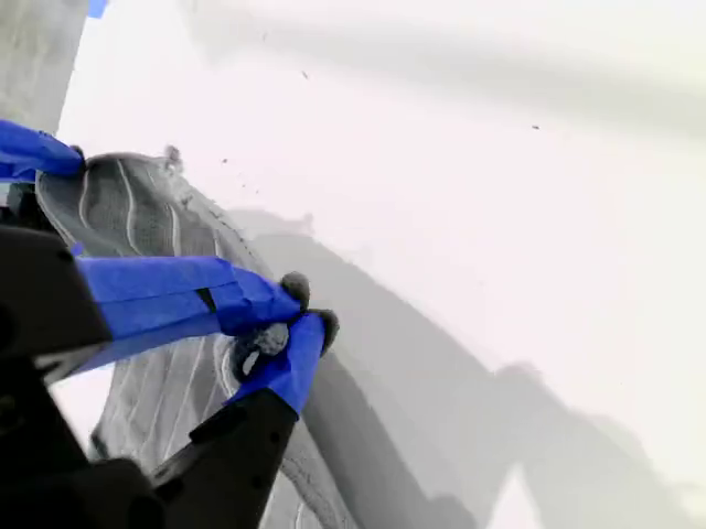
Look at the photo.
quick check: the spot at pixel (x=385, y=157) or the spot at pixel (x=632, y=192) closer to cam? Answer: The spot at pixel (x=632, y=192) is in front.
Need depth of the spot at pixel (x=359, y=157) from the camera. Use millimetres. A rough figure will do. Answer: The spot at pixel (x=359, y=157) sits about 237 millimetres away.
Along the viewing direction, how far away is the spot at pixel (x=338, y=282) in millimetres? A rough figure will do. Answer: I'd estimate 239 millimetres.
